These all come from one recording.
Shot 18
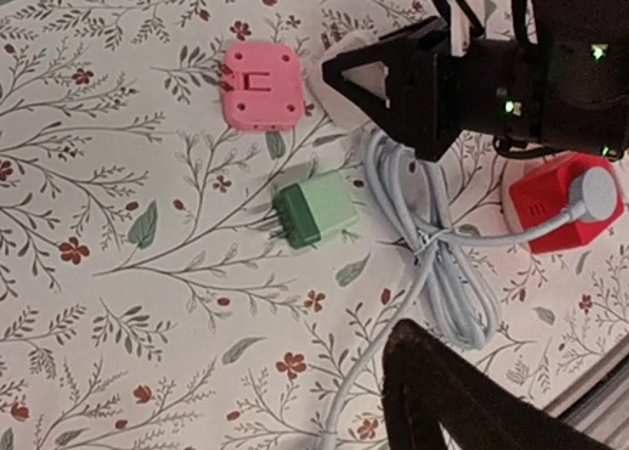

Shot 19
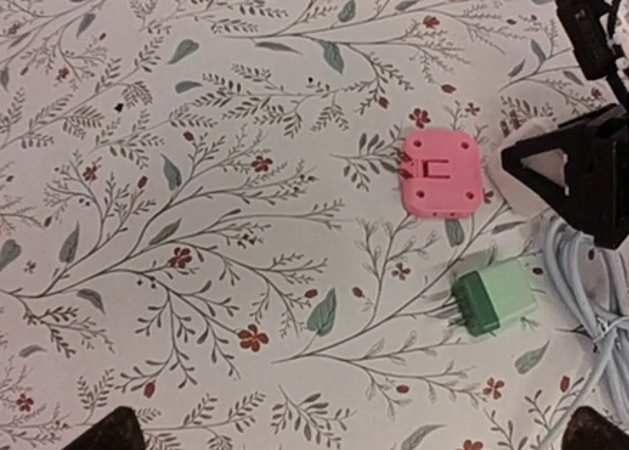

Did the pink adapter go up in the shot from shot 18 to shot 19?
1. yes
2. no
2. no
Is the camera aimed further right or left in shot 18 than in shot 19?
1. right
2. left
1. right
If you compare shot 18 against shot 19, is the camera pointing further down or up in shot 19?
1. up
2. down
1. up
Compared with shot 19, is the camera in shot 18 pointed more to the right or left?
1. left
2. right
2. right
